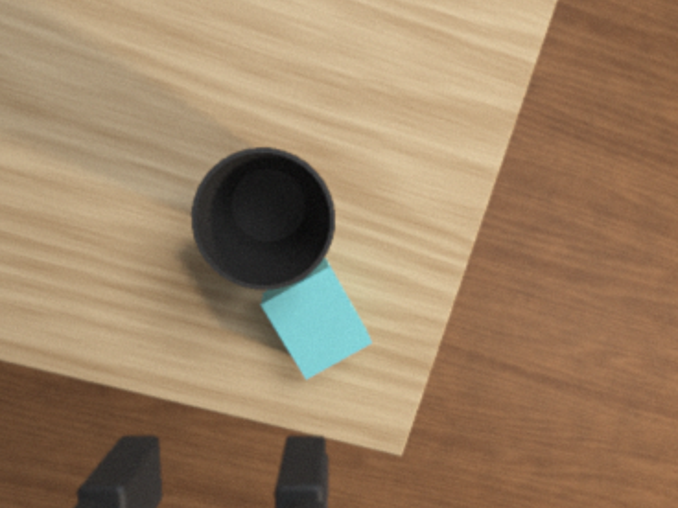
Am I, at my fingertips, closer than 20 cm to the block? Yes or no?
=> No.
Please report the left/right offset of the surface at [8, 359] from the gripper. (Unit: centimetres)
=> 23.6 cm left.
how much do we translate the arm in the plane at right angles to the fingers to target the surface at [94, 227]
(Unit: centimetres)
=> 16.5 cm left, then 0.6 cm up.
Estimate the vertical offset, in the gripper's own frame, from the end-effector axis to the cup. (Unit: centimetres)
=> 1.3 cm up.
